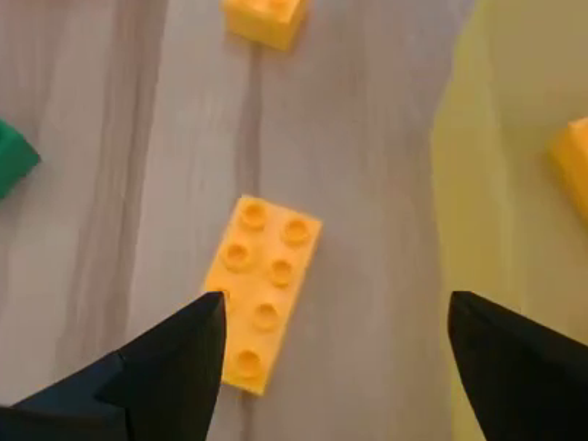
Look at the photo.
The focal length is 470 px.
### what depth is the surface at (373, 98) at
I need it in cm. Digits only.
21.1

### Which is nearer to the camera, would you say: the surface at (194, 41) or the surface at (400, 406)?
surface at (400, 406)

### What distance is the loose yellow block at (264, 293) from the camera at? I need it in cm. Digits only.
15.4

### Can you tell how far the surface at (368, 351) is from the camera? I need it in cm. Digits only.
16.8

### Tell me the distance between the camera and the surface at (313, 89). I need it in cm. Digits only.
21.1

